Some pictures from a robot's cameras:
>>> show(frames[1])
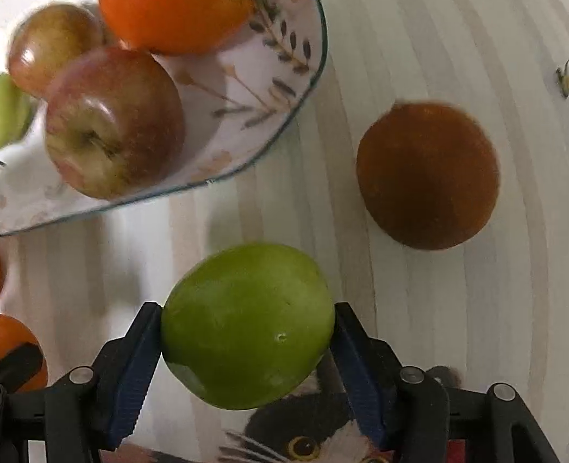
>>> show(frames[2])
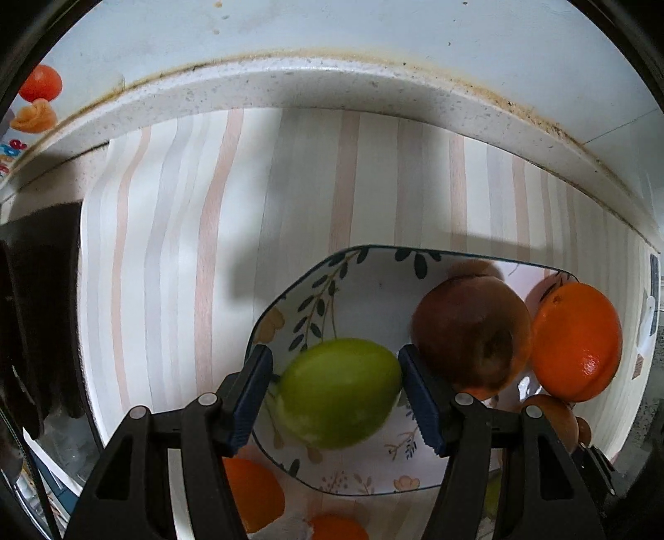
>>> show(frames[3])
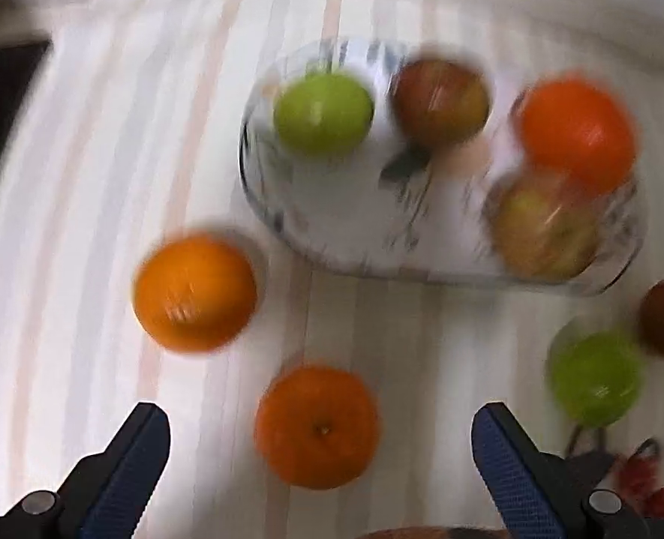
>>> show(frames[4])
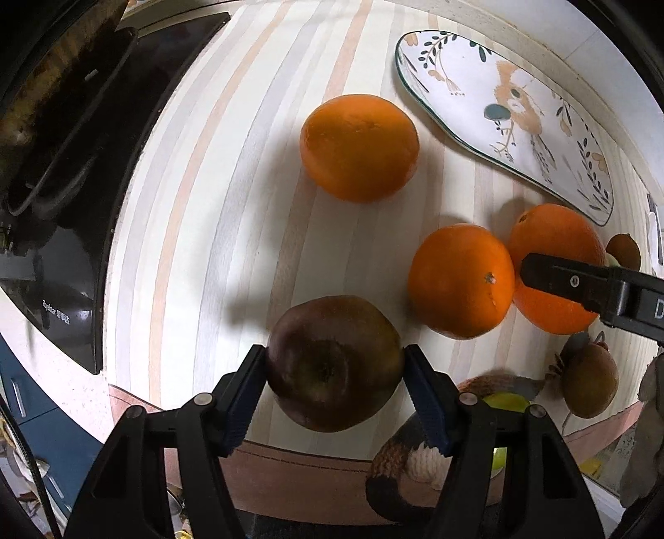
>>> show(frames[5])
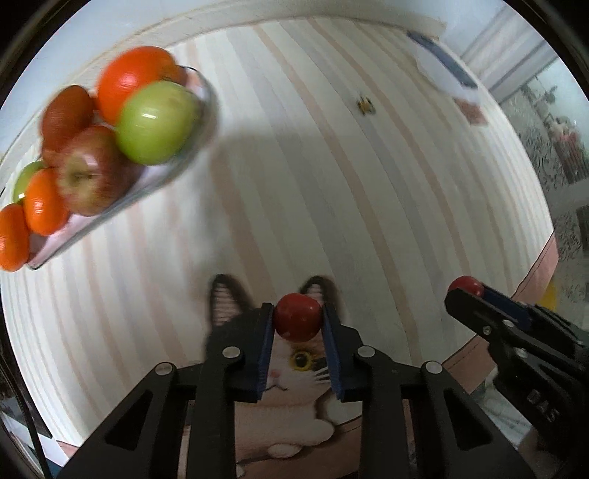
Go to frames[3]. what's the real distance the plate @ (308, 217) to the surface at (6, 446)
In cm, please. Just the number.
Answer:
24.3
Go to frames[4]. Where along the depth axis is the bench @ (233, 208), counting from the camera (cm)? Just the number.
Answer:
11.0
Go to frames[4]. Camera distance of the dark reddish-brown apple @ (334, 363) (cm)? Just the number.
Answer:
9.2
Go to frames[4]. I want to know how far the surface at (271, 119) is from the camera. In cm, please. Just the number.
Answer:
11.2
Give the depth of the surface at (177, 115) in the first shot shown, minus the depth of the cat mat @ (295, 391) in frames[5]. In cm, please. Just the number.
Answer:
-3.5
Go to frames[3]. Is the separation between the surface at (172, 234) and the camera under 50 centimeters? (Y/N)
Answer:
Y
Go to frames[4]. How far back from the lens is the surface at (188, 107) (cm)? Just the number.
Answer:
11.1
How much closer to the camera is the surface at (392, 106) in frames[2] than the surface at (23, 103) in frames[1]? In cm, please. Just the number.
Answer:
3.1
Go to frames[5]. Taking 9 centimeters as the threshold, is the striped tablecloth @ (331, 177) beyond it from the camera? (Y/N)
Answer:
Y
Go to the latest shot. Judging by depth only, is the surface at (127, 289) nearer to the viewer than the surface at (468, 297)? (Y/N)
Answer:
N
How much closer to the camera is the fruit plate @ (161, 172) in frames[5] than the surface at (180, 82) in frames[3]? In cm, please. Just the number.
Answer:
14.2
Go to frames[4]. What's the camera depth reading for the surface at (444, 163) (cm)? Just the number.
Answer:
11.5
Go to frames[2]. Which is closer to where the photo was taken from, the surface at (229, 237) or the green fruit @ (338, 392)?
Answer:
green fruit @ (338, 392)
